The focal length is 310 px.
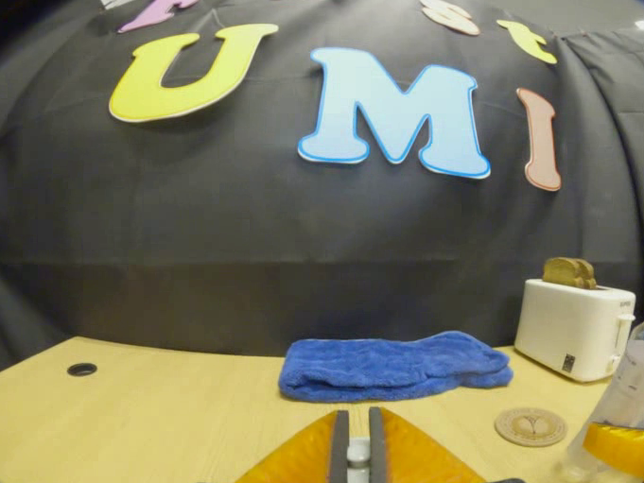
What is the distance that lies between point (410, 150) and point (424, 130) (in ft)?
0.205

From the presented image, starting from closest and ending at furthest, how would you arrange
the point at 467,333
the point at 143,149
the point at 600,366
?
the point at 600,366, the point at 143,149, the point at 467,333

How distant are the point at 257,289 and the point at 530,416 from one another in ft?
1.564

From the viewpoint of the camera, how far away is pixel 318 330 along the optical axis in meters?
0.523

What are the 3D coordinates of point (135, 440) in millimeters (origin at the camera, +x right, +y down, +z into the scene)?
(-211, 226, 207)

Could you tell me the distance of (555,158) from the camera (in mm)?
565

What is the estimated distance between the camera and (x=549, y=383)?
32.9cm

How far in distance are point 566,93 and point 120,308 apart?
1292mm

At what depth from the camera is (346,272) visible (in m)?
0.526

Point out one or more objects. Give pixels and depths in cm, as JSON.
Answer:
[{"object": "coaster", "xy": [531, 425], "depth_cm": 22.3}, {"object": "towel", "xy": [393, 367], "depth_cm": 39.8}]

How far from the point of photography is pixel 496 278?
21.50 inches

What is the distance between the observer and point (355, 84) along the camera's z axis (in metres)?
0.542

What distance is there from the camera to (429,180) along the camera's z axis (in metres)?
0.541

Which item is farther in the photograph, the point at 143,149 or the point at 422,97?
the point at 422,97

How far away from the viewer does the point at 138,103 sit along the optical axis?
470 mm

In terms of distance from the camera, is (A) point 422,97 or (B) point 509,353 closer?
(B) point 509,353

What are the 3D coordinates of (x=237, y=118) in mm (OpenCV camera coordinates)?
(-163, -269, 519)

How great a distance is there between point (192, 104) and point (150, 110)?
9.0cm
